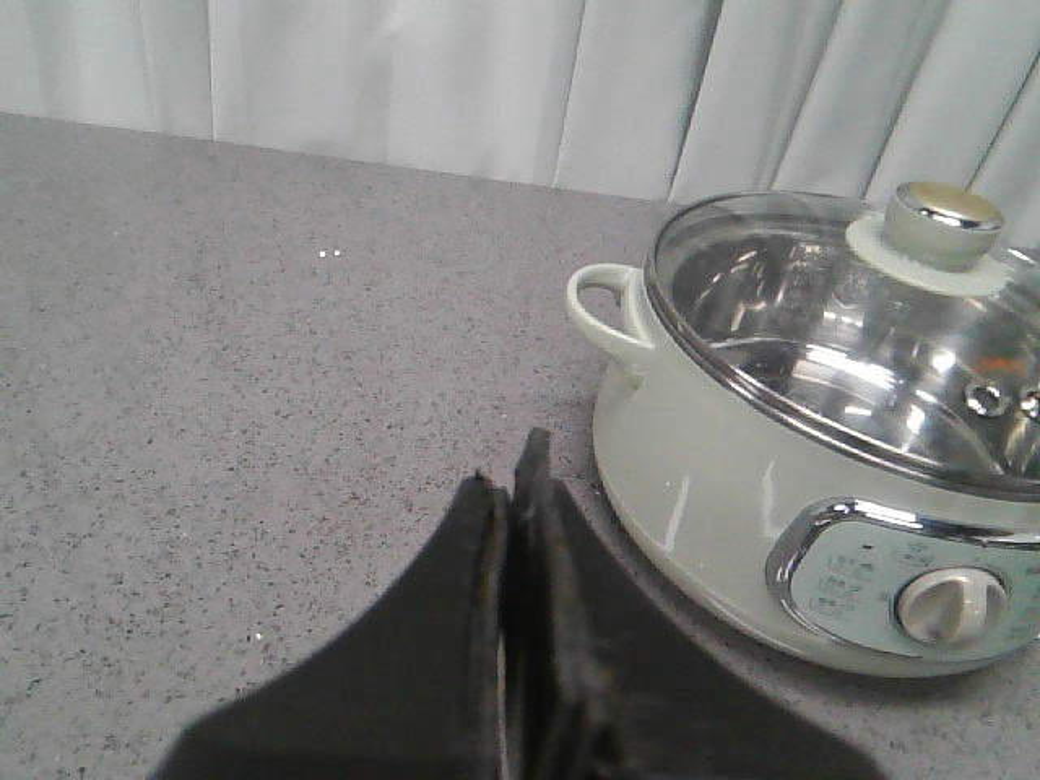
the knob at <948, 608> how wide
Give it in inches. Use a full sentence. The breadth of the knob at <948, 608> is about 1.7 in.
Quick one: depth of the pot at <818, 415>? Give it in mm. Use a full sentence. From where the picture was taken, the pot at <818, 415> is about 299 mm away.
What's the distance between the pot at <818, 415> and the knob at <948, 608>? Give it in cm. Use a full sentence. The real-world distance between the pot at <818, 415> and the knob at <948, 608> is approximately 9.1 cm.
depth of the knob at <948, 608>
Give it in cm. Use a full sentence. Seen from the camera, the knob at <948, 608> lies at a depth of 30.7 cm.
